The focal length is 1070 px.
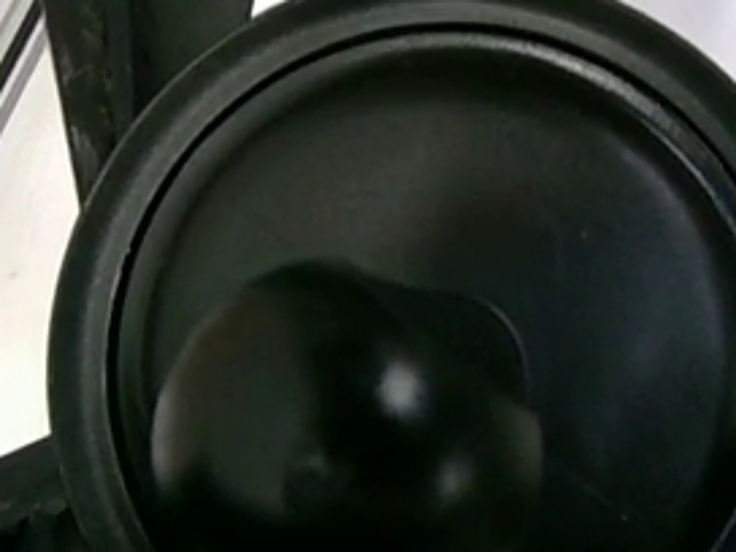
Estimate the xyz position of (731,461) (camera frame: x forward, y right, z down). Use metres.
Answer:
(0.075, 0.027, 0.014)

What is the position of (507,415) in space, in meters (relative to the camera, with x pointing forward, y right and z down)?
(0.067, 0.009, 0.009)

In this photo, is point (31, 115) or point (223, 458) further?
point (31, 115)

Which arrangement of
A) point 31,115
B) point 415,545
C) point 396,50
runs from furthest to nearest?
point 31,115 > point 396,50 > point 415,545

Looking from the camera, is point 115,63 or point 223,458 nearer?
point 223,458

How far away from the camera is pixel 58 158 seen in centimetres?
41.8

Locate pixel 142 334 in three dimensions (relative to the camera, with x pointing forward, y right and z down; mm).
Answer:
(84, -17, 4)

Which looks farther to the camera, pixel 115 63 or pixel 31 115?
pixel 31 115

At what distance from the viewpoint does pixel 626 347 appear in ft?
0.25

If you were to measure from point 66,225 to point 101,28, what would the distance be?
0.33 metres

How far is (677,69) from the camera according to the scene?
0.258 ft

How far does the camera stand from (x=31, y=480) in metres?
0.10

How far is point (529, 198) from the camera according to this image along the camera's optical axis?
0.08 metres

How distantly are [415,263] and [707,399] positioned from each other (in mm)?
24

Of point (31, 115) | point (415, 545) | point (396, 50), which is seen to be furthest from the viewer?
point (31, 115)

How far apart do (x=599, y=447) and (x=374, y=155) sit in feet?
0.09

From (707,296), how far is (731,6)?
1.176 feet

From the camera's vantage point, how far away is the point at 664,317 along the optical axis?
0.08 m

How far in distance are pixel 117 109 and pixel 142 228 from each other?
0.02 metres

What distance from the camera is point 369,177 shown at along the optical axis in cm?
8.1

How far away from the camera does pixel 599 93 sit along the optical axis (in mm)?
80

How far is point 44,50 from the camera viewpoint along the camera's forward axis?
428 millimetres

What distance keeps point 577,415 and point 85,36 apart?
54 mm
